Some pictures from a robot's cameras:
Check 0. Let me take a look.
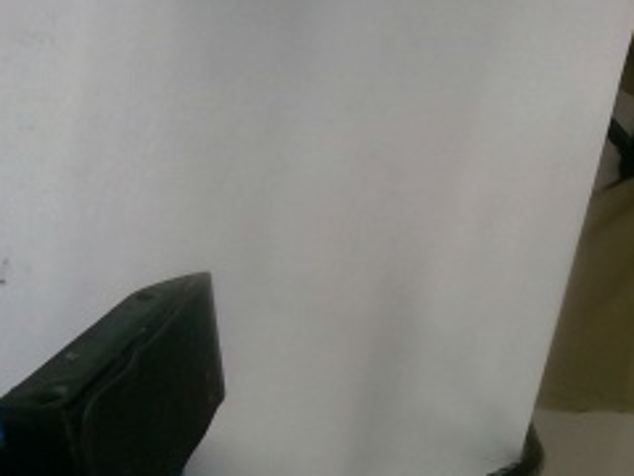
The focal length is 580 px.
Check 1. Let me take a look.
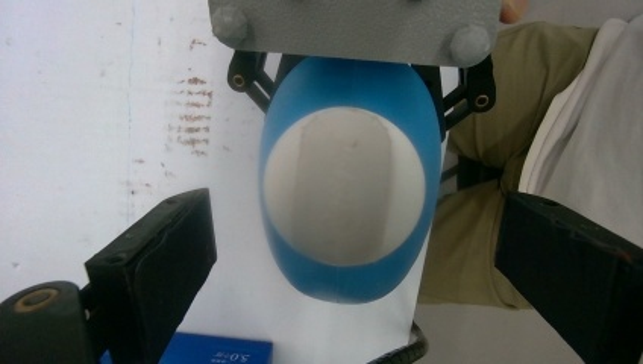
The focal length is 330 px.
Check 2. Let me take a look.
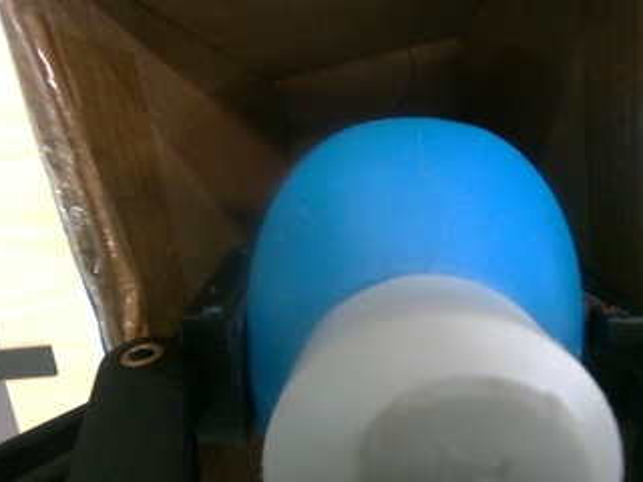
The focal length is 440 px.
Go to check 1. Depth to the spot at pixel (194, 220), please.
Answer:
8.7 cm
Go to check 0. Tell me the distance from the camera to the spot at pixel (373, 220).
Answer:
23.0 cm
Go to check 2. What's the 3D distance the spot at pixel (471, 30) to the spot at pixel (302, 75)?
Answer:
8.0 cm
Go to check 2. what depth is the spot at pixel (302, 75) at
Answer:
21.4 cm
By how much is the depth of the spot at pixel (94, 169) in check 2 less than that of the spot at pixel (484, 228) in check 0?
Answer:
15.0 cm
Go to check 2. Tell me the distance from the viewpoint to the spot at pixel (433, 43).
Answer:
20.4 cm
